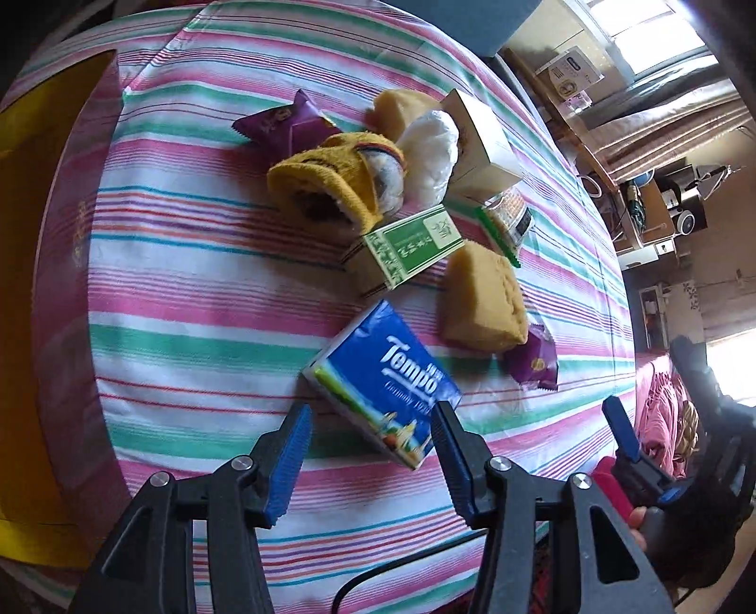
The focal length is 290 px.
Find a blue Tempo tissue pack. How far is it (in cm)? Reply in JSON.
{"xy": [388, 378], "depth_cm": 13.3}
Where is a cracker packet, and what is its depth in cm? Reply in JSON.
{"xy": [508, 219], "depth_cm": 21.5}
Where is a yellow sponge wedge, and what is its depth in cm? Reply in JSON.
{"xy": [484, 300], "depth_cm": 16.5}
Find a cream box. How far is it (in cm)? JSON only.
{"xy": [481, 141], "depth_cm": 18.4}
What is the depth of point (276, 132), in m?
0.130
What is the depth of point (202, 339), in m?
0.120
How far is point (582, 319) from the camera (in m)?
0.313
